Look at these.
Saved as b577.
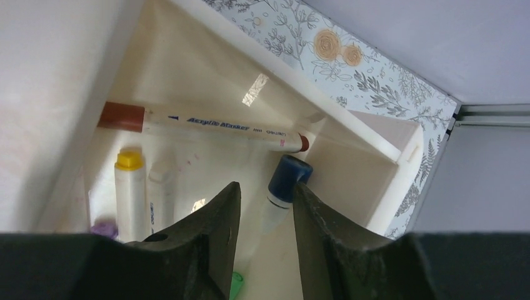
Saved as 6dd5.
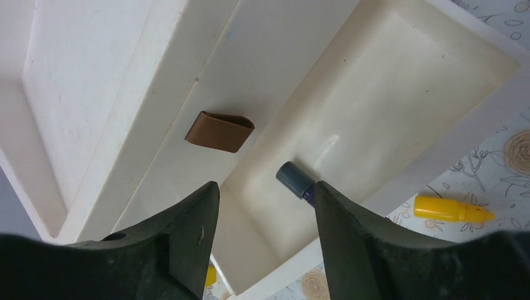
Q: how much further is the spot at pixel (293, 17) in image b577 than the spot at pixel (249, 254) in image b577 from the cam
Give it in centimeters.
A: 14.5 cm
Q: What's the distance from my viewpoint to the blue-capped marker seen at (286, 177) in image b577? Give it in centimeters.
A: 15.6 cm
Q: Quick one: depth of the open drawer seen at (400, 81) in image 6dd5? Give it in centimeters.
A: 20.1 cm
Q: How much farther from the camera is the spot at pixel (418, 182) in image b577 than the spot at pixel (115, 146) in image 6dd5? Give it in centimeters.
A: 30.7 cm
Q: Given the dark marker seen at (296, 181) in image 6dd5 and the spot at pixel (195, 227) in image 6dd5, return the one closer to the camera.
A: the spot at pixel (195, 227) in image 6dd5
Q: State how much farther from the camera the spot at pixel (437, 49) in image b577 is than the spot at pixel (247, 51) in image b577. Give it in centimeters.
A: 25.7 cm
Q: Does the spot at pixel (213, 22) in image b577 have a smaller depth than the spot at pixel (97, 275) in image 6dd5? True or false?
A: false
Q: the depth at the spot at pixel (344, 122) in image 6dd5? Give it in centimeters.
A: 22.8 cm
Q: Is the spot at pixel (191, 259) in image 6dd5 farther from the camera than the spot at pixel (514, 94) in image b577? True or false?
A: false
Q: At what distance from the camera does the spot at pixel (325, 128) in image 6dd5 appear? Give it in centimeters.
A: 23.8 cm
